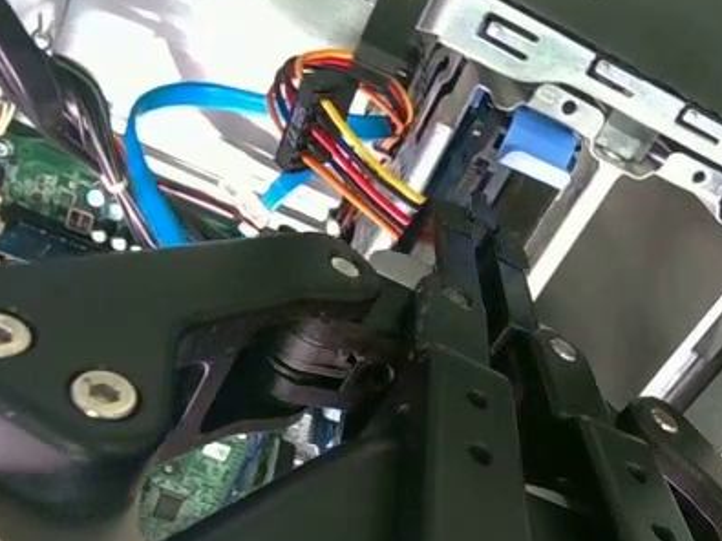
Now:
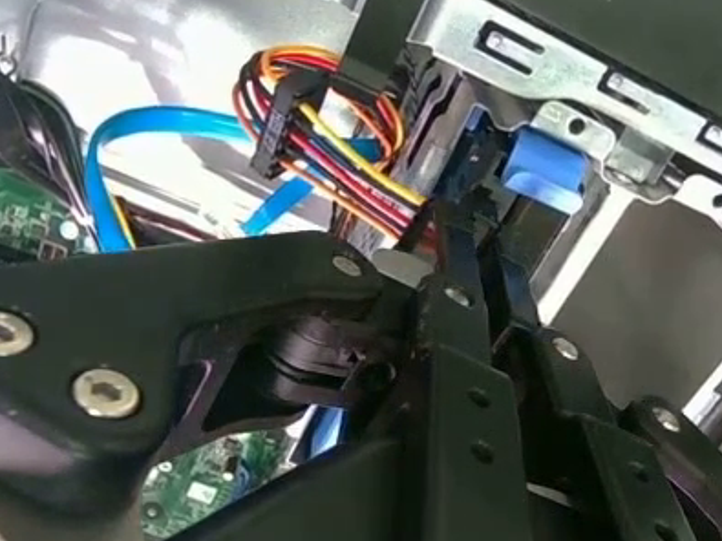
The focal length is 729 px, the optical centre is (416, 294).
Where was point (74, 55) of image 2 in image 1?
[101, 31]
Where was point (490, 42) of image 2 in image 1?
[491, 31]
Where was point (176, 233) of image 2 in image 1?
[196, 202]
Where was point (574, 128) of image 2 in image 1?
[567, 109]
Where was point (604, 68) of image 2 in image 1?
[592, 56]
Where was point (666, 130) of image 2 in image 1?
[649, 112]
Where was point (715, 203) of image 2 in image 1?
[695, 179]
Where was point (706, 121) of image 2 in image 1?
[684, 104]
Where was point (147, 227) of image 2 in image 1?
[170, 196]
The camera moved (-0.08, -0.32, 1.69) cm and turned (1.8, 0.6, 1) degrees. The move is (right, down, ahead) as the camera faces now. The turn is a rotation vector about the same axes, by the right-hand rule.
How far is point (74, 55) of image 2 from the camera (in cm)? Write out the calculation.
Match in image 1: (101, 31)
Lens distortion: small
With the camera's turn undone = (101, 31) rotated by (-1.8, -0.6, -1) degrees = (91, 61)
Disparity in x = 91 - 74 = 17 px
Pixels from centre = 91 - 416 = -325 px
Depth = (focal length × move right - pixels from centre × move ahead) / disparity = (729 × (-0.08) - (-325) × 1.69) / 17 = (-58.32 - (-549.25)) / 17 = 490.93 / 17 = 28.9 cm
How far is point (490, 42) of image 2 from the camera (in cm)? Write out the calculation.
Match in image 1: (491, 31)
Lens distortion: small
With the camera's turn undone = (491, 31) rotated by (-1.8, -0.6, -1) degrees = (478, 56)
Disparity in y = 56 - 42 = 14 px
Pixels from centre = 56 - 294 = -238 px
Depth = (focal length × move down - pixels from centre × move ahead) / disparity = (729 × (-0.32) - (-238) × 1.69) / 14 = (-233.28 - (-402.22)) / 14 = 168.94 / 14 = 12.1 cm
